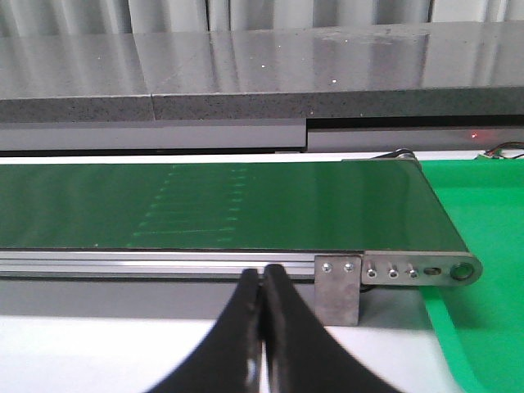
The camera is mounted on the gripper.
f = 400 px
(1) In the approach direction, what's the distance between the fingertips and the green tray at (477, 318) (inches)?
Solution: 6.4 in.
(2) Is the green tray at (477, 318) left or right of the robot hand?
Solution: Right.
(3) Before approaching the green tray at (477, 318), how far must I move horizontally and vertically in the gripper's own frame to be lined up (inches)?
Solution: 6.5 in to the right, then 5.3 in down.
